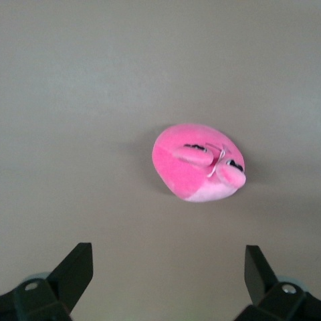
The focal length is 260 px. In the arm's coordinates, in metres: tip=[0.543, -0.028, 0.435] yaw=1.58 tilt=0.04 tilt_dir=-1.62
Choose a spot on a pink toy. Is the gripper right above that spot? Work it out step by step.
Pink toy: pixel (198, 170)
Going straight down, the gripper lands at: (186, 184)
Error right in the image: about 0.020 m
Error up in the image: about 0.025 m
Image right, in the arm's axes = (cos(yaw), sin(yaw)) = (cos(1.58), sin(1.58)) = (-0.009, 1.000)
Image up, in the arm's axes = (-sin(yaw), cos(yaw)) = (-1.000, -0.009)
Move = error right * image right + error up * image up = 0.020 * (-0.009, 1.000) + 0.025 * (-1.000, -0.009) = (-0.025, 0.020) m
New position = tip + move = (0.543, -0.028) + (-0.025, 0.020) = (0.518, -0.008) m
Distance to move = sqrt((-0.025)^2 + 0.020^2) = 0.032 m
Lined up (within 0.02 m)? 0.032 >= 0.02, so no
